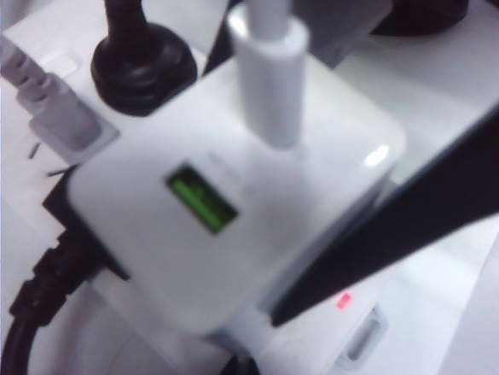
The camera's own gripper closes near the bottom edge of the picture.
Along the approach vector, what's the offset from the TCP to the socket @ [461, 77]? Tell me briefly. Approximately 15.3cm.
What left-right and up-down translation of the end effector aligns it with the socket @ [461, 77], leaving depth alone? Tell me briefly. Just 10.5cm right and 3.8cm up.
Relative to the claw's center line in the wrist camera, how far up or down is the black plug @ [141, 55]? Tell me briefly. 5.7cm up.
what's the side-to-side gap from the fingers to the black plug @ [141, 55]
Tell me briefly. Approximately 4.5cm left.
